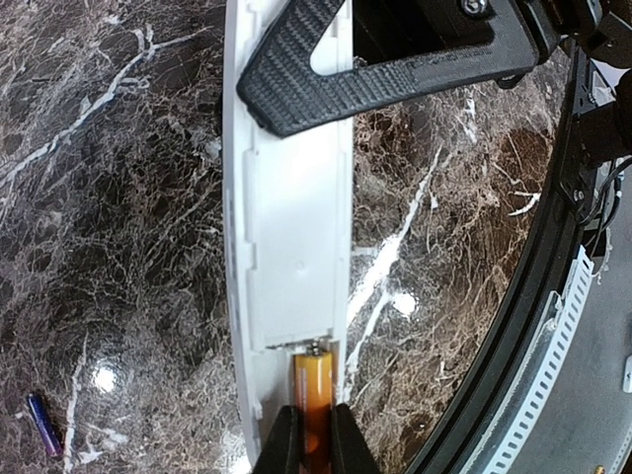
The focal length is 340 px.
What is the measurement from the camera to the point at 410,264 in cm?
22.6

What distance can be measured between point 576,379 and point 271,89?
411mm

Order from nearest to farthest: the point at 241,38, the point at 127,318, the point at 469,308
the point at 241,38 < the point at 127,318 < the point at 469,308

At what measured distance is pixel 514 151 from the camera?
0.877 feet

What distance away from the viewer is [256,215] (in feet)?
0.241

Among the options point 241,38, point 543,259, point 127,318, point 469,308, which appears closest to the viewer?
point 241,38

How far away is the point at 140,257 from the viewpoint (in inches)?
7.15

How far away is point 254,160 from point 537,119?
34.9 cm

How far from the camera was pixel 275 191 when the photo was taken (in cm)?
7.4

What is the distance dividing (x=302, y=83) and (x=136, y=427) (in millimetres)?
210

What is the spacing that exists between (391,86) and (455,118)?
0.722 ft

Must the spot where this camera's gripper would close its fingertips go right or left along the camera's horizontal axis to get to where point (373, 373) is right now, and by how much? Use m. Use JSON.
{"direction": "right", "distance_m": 0.042}

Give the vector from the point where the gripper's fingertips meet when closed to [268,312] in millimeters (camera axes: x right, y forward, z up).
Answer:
(-12, -13, 36)

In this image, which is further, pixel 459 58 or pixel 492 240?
pixel 492 240

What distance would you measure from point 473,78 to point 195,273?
0.170m

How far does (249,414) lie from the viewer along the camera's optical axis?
8.7 cm

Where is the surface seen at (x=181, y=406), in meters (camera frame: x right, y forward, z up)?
(-0.077, 0.179, -0.102)

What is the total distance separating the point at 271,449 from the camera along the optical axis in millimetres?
67

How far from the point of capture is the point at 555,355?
0.260 m

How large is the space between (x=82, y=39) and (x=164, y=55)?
7.1 centimetres

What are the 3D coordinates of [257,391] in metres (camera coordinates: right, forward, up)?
(-0.014, 0.085, -0.041)

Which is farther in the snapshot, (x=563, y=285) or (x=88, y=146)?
(x=563, y=285)

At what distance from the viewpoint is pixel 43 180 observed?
16.8 centimetres

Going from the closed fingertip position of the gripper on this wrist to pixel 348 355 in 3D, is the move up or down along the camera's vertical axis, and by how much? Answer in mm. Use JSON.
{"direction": "down", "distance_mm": 22}

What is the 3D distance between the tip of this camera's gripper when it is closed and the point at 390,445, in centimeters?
16.3

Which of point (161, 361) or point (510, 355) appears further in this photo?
point (510, 355)

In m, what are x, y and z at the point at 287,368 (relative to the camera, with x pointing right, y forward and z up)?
(-0.005, 0.087, -0.035)
